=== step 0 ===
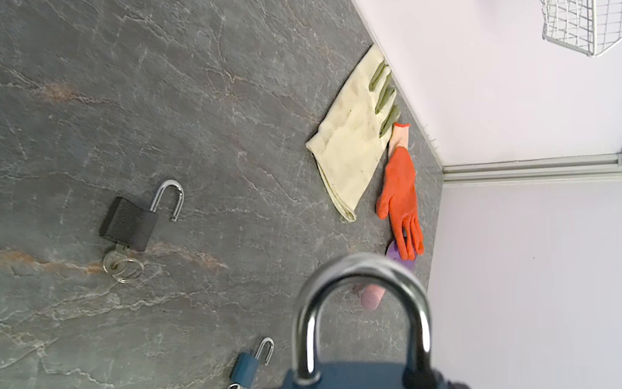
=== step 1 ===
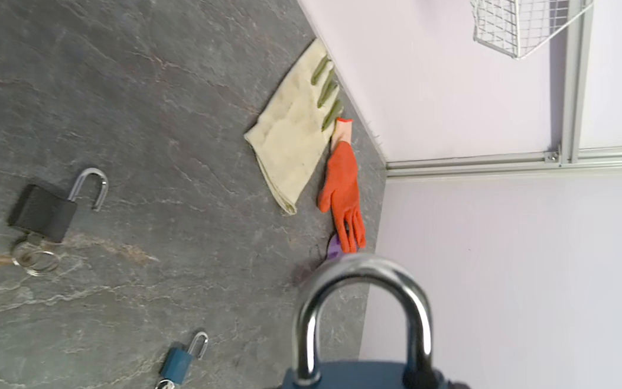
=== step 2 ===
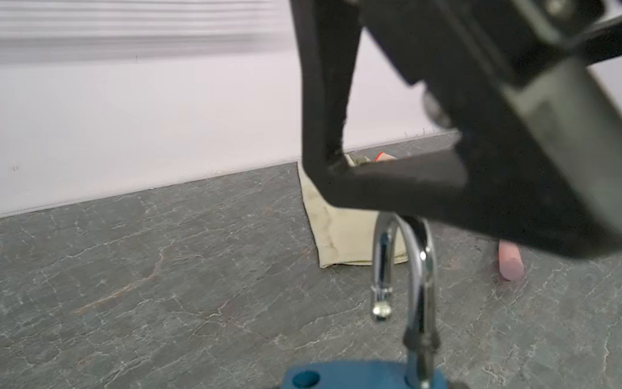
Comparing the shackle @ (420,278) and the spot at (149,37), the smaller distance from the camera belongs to the shackle @ (420,278).
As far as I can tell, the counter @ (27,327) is 16 in from the camera.
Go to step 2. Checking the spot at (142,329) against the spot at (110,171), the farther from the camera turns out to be the spot at (110,171).
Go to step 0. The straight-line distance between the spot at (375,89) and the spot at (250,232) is 12 in.
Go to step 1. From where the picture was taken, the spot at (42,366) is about 12 in away.
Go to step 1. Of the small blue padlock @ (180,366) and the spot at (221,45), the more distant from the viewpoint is the spot at (221,45).
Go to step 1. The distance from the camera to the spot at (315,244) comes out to 25 in.
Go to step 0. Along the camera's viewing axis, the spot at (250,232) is 16 in out.
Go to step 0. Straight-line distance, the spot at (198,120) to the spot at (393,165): 14 in.
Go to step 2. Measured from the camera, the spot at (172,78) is 23 in away.
